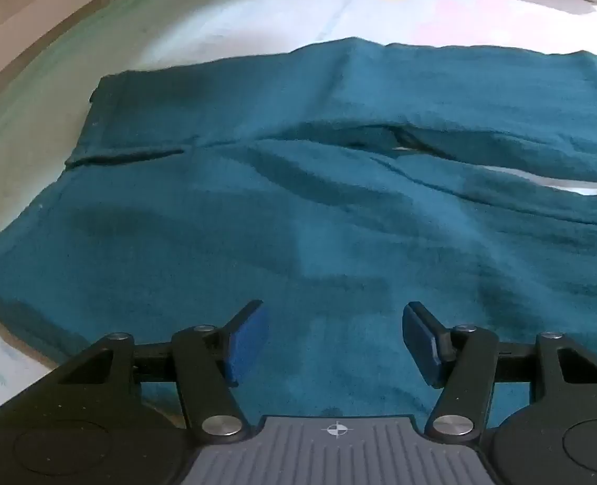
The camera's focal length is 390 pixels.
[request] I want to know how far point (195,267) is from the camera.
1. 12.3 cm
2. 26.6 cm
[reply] 2
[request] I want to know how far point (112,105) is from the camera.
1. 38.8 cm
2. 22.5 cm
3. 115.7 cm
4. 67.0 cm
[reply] 1
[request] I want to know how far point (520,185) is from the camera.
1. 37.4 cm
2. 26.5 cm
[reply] 2
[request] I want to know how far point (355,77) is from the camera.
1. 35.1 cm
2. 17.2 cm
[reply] 1
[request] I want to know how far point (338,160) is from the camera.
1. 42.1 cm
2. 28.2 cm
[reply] 2
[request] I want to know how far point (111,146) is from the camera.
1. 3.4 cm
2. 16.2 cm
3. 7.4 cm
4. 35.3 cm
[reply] 4
